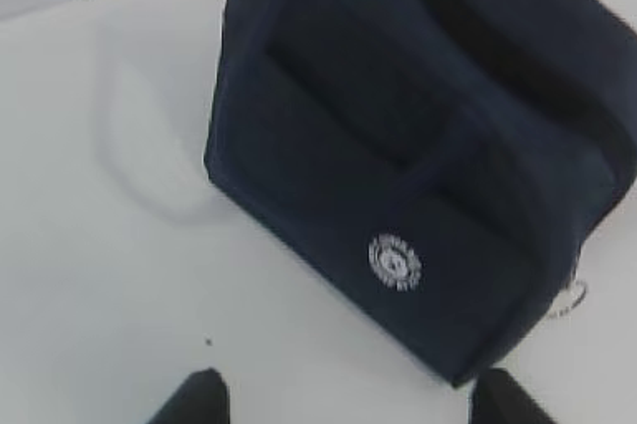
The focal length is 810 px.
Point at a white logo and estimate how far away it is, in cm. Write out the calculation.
Pixel: (394, 260)
Opposite edges: (373, 240), (417, 285)
Span in the image = sqrt((417 - 373)**2 + (285 - 240)**2) = 63 px
Real span ~ 3.3 cm
Depth = focal length * real span / span in the image = 810 * 3.3 / 63 = 42.4 cm
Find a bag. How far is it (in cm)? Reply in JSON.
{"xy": [435, 115], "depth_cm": 34.9}
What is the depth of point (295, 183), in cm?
43.7
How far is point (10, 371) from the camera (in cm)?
45.1
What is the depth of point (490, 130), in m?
0.337
